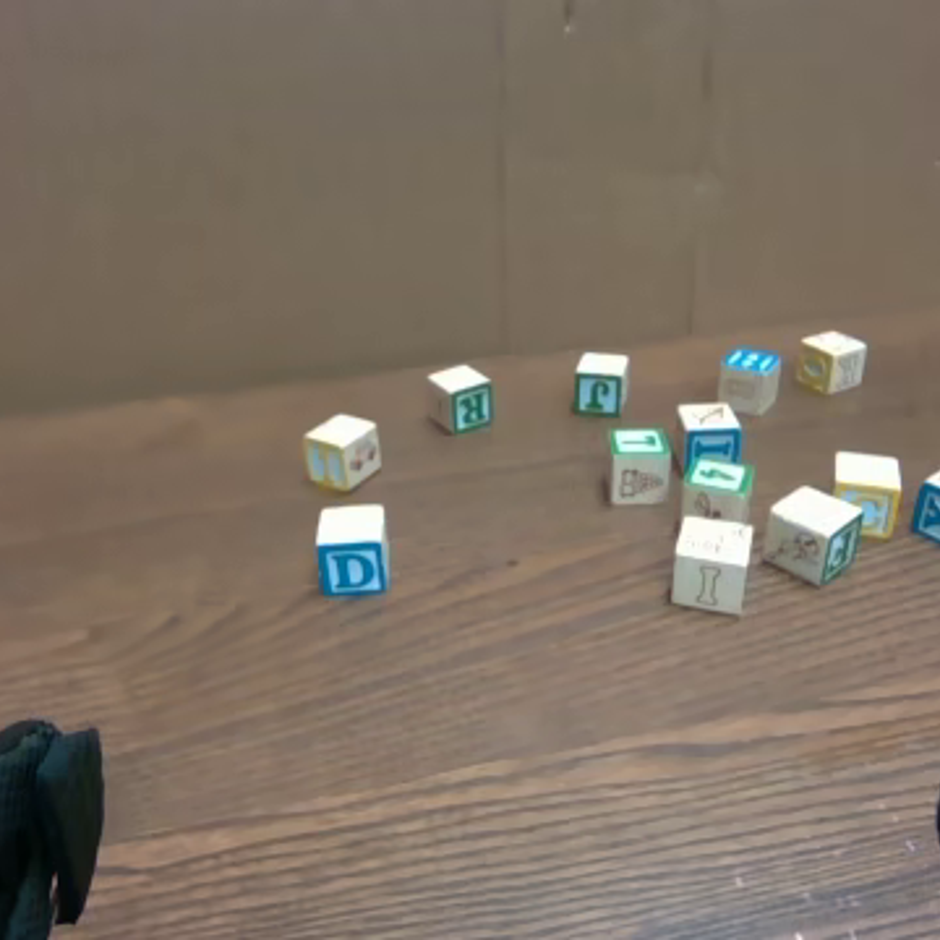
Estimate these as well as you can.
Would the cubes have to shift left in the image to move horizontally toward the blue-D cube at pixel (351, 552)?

yes

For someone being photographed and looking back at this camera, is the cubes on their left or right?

left

